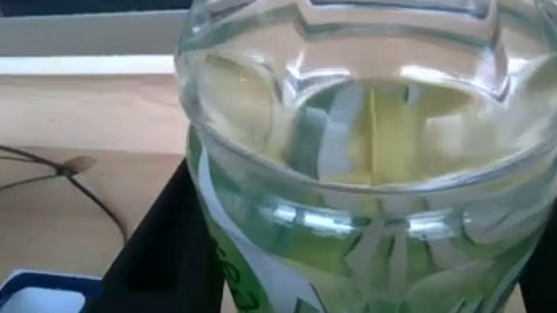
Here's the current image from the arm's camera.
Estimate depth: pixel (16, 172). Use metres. 0.707 metres
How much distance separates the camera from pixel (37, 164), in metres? 0.715 metres
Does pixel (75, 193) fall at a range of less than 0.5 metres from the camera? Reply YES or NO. NO
